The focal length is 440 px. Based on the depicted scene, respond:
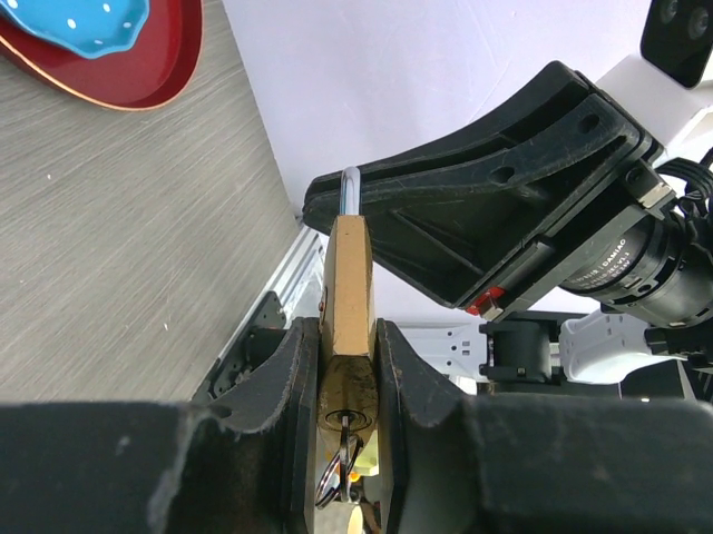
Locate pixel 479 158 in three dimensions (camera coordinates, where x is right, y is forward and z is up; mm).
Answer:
(48, 173, 44)

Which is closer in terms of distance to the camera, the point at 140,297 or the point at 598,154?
the point at 598,154

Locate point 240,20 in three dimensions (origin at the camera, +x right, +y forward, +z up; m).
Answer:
(-0.171, 0.630, 0.363)

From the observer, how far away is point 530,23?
0.573 m

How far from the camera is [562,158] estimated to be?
5.87 inches

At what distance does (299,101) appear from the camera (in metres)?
0.704

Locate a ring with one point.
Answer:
(343, 438)

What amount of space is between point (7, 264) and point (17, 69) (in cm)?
15.7

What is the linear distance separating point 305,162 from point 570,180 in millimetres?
655

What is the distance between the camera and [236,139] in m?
0.631

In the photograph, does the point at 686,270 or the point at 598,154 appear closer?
the point at 598,154

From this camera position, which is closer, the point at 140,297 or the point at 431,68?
the point at 140,297

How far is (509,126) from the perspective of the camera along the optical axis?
0.168 metres

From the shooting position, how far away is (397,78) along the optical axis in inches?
25.81

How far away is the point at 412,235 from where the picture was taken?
0.185 metres

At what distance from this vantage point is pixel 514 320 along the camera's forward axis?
1.475 feet

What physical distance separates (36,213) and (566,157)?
39.7cm

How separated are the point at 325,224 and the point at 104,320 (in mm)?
333
